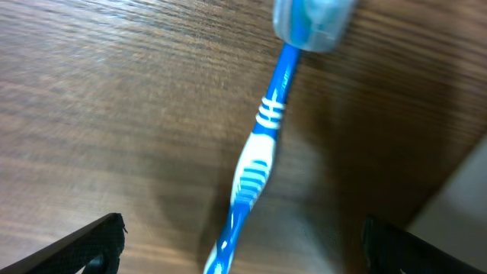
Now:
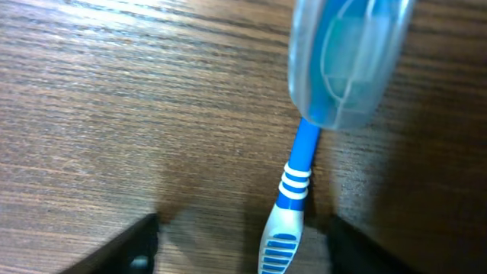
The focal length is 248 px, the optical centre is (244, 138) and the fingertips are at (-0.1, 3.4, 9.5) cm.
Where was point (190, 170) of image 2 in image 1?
[178, 101]
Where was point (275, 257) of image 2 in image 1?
[248, 185]
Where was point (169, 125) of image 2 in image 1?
[163, 52]
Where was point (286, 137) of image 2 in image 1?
[266, 75]
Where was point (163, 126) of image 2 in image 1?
[158, 53]
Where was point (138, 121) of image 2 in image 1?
[133, 47]
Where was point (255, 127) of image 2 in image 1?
[240, 62]
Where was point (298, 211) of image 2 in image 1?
[272, 139]
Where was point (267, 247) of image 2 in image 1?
[242, 175]
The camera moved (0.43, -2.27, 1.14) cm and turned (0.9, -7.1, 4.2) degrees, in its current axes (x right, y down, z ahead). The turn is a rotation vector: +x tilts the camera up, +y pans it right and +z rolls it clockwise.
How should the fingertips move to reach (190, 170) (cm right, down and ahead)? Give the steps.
In image 1: (178, 101)
Lens distortion: small
Without the rotation = (178, 101) rotated by (-0.9, 7.1, -4.2) degrees = (208, 110)
Disparity in y = 110 - 170 = -60 px
Pixels from centre = 110 - 138 = -28 px
Depth = (focal length × move down - pixels from centre × move ahead) / disparity = (248 × (-2.27) - (-28) × 1.14) / (-60) = (-562.96 - (-31.92)) / (-60) = -531.04 / (-60) = 8.9 cm
Right of the camera = (x - centre x) × depth / focal length = (190 - 244) × 8.9 / 248 = -1.9 cm
Down from the camera = (y - centre y) × depth / focal length = (170 - 138) × 8.9 / 248 = 1.1 cm
Offset = (right, down, depth) - fingertips = (-1.9, 1.1, 8.9) - (-0.1, 3.4, 9.5) = (-1.8, -2.3, -0.6) cm
If I closed now, would that point be between the fingertips? no
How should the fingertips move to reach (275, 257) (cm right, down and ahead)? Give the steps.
In image 1: (248, 185)
Lens distortion: small
Without the rotation = (248, 185) rotated by (-0.9, 7.1, -4.2) degrees = (283, 188)
Disparity in y = 188 - 257 = -69 px
Pixels from centre = 188 - 138 = 50 px
Depth = (focal length × move down - pixels from centre × move ahead) / disparity = (248 × (-2.27) - 50 × 1.14) / (-69) = (-562.96 - 57) / (-69) = -619.96 / (-69) = 9.0 cm
Right of the camera = (x - centre x) × depth / focal length = (275 - 244) × 9.0 / 248 = 1.1 cm
Down from the camera = (y - centre y) × depth / focal length = (257 - 138) × 9.0 / 248 = 4.3 cm
Offset = (right, down, depth) - fingertips = (1.1, 4.3, 9.0) - (-0.1, 3.4, 9.5) = (1.2, 0.9, -0.5) cm
If I closed now, would that point be between the fingertips? yes
